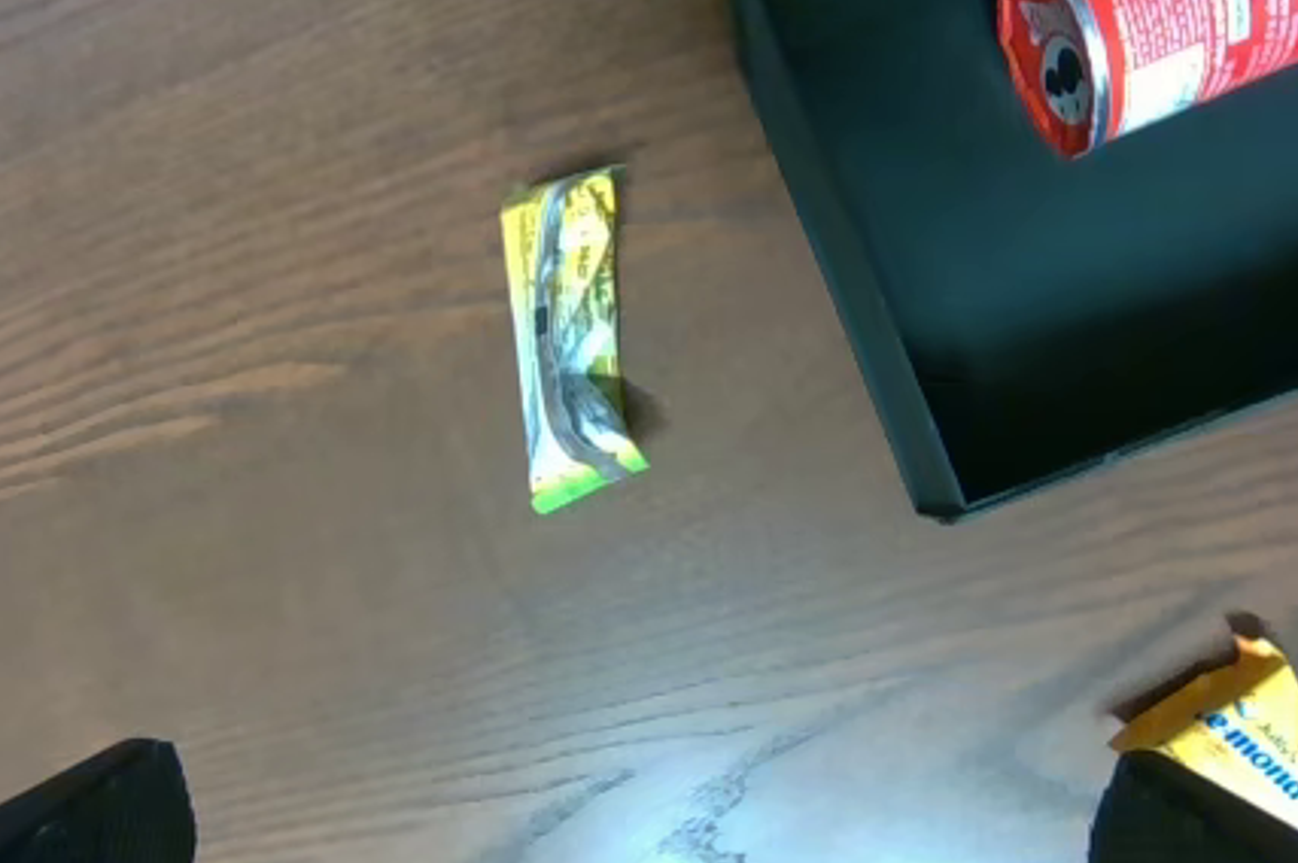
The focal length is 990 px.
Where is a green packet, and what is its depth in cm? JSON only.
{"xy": [560, 217], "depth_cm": 35.0}
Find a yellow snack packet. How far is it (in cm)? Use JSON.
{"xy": [1238, 724], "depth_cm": 31.3}
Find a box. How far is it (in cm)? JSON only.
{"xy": [1089, 299], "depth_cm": 34.7}
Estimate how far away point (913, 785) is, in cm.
35.3
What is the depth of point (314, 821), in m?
0.391
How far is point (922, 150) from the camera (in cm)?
35.8
